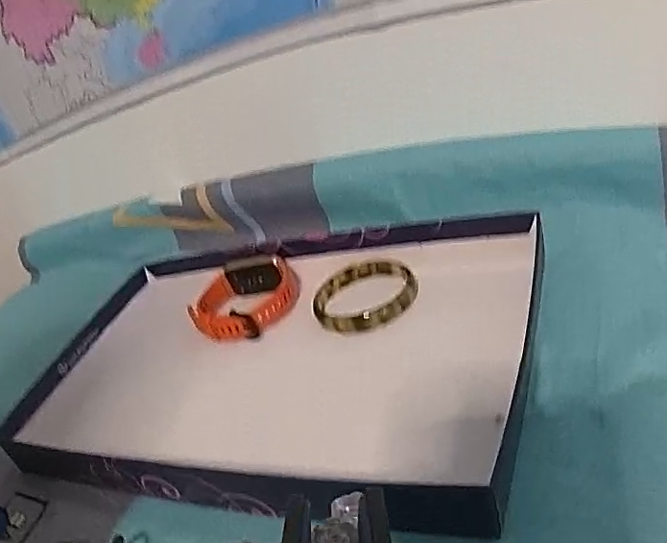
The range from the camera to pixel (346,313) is 340 millimetres.
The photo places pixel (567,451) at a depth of 210 millimetres.
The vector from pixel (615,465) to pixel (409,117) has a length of 289 millimetres.
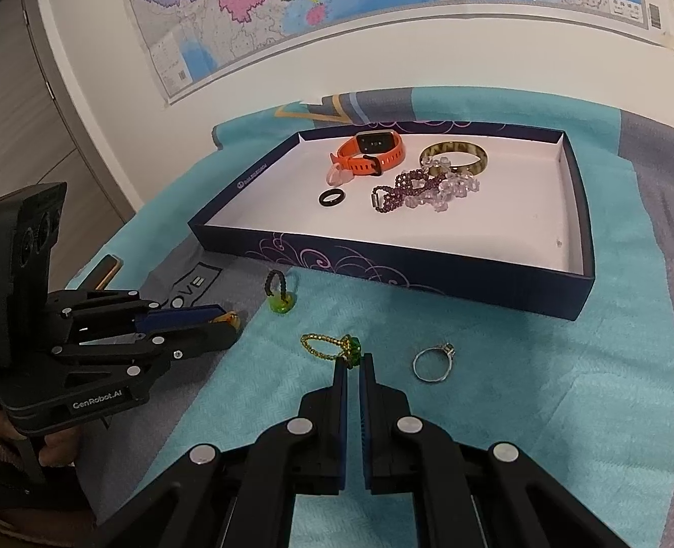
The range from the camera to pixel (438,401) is 120 millimetres.
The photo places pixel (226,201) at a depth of 285 millimetres.
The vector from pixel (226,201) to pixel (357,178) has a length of 128 millimetres.
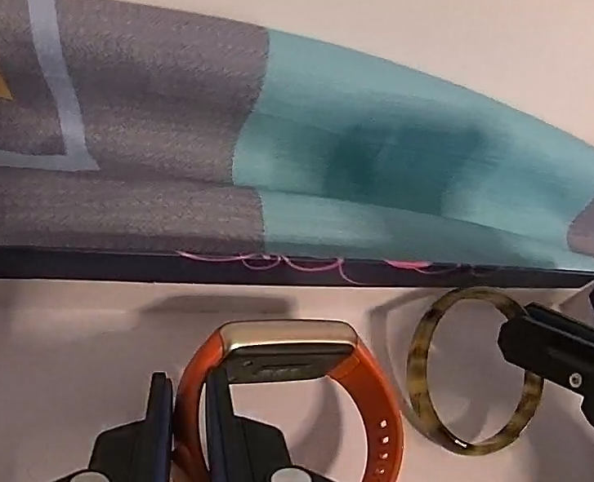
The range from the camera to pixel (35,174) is 158 millimetres.
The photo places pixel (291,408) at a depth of 150 millimetres.
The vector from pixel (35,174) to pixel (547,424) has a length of 234 millimetres.
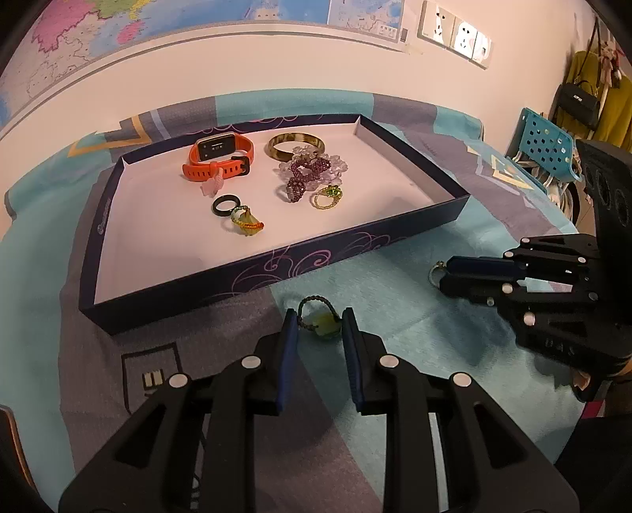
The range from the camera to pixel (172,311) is 114 millimetres.
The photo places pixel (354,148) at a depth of 268 millimetres.
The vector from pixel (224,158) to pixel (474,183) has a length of 308 millimetres.
